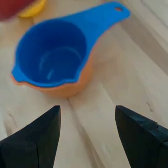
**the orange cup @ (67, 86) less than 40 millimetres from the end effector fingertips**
No.

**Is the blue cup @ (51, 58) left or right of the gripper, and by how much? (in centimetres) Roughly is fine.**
Taken left-right from the claw, the blue cup @ (51, 58) is located 5 centimetres to the left.

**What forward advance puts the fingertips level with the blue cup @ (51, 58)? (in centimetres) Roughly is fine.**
Looking down the gripper's axis, the fingertips are behind the blue cup @ (51, 58) by 12 centimetres.

